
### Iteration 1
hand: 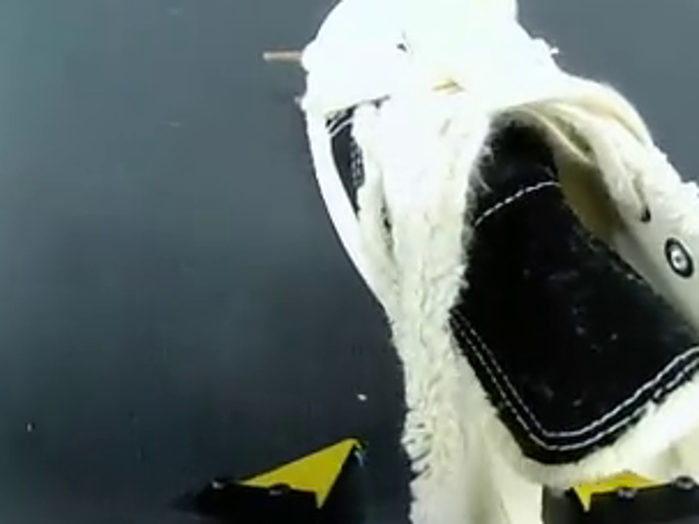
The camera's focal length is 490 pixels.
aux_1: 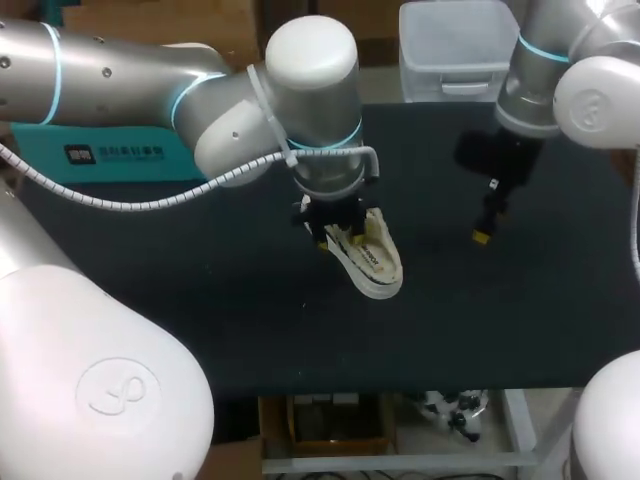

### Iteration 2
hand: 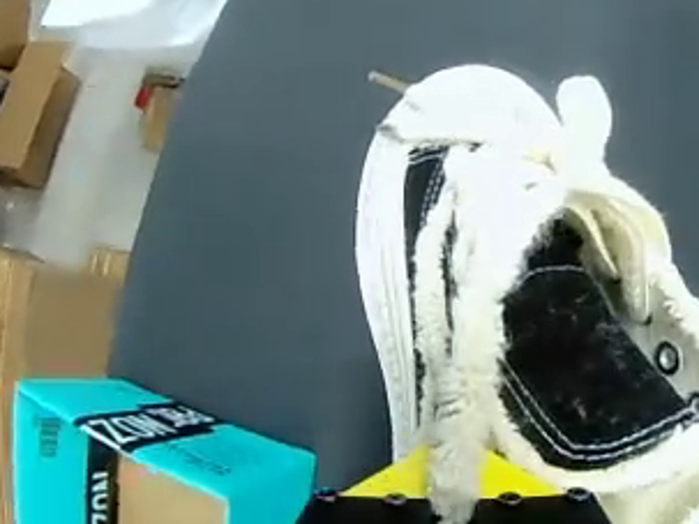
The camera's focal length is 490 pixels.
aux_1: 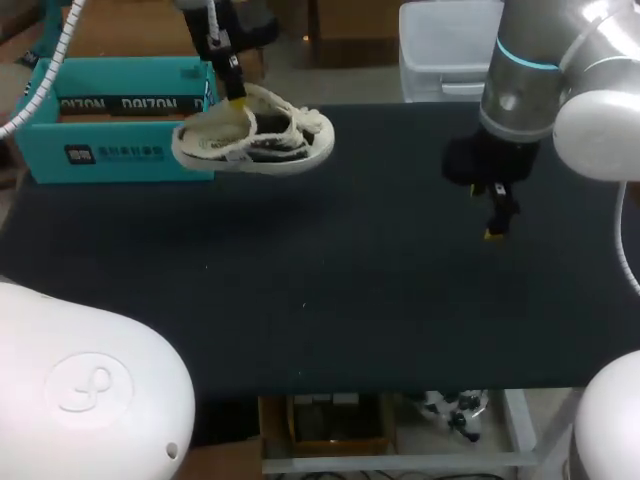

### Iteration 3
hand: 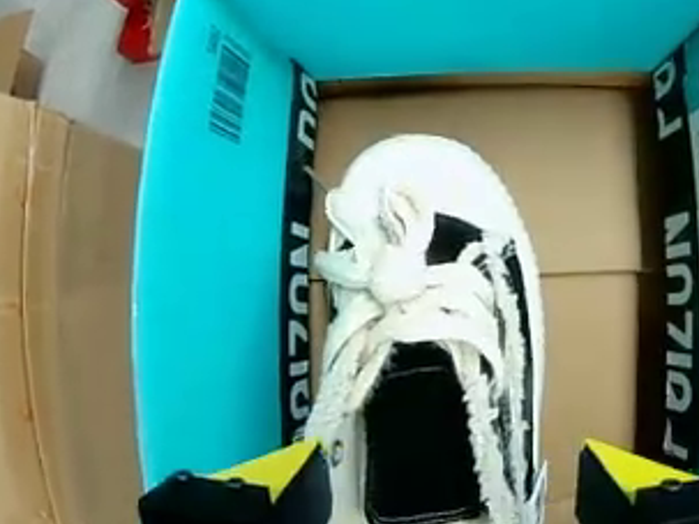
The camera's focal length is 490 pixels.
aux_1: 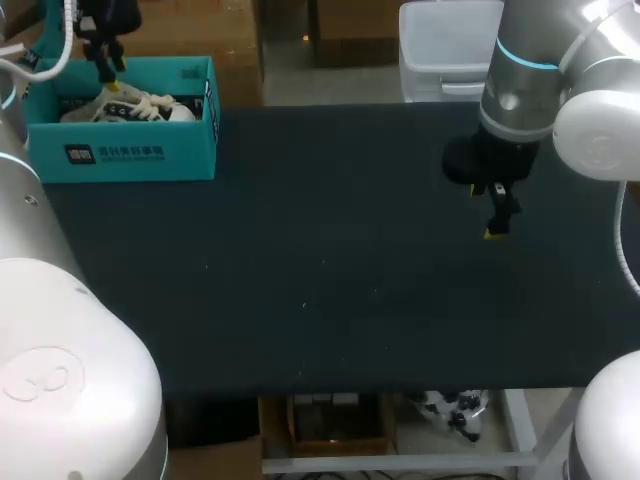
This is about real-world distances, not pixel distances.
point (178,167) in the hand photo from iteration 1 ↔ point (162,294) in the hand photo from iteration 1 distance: 5.3 centimetres
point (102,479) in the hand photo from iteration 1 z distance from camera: 17.4 centimetres
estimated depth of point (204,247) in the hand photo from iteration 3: 16.9 centimetres
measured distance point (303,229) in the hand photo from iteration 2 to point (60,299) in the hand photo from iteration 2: 52.0 centimetres
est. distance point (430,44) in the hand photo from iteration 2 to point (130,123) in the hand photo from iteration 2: 139.6 centimetres
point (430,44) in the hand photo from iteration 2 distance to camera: 41.7 centimetres
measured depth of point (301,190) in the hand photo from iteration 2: 42.8 centimetres
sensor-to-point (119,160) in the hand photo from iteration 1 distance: 20.2 centimetres
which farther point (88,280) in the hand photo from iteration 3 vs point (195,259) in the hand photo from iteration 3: point (88,280) in the hand photo from iteration 3
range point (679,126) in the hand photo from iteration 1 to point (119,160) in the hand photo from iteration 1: 26.0 centimetres
